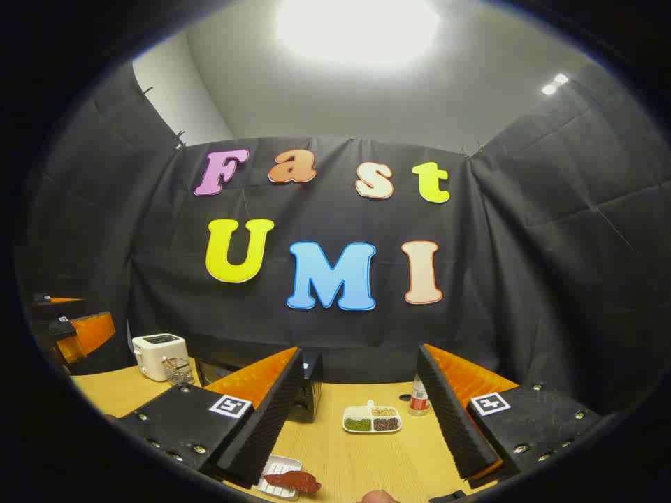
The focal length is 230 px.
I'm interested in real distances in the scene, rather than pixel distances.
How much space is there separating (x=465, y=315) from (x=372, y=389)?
1.847ft

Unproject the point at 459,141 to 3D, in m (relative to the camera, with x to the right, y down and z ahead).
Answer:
(0.960, -1.015, 1.384)

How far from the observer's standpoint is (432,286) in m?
0.90

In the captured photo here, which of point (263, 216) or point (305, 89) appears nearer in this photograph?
point (263, 216)

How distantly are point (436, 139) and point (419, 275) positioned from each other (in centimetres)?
135.8

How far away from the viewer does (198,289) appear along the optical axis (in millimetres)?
855

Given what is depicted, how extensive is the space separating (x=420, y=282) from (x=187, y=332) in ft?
3.58

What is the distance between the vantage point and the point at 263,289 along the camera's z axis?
0.87 meters

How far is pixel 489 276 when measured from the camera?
36.43 inches

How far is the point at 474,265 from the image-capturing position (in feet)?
3.13

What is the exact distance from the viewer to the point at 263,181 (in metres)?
1.04

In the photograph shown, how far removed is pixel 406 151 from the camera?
3.981ft

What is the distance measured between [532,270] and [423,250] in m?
0.57

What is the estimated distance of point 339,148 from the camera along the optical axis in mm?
1158

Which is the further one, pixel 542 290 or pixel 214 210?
pixel 214 210

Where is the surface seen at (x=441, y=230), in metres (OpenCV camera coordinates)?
(0.520, -0.123, 1.013)

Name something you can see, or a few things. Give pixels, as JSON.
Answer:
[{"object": "small white tray", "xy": [277, 469]}, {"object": "counter", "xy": [342, 454]}]

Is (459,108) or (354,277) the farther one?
(459,108)
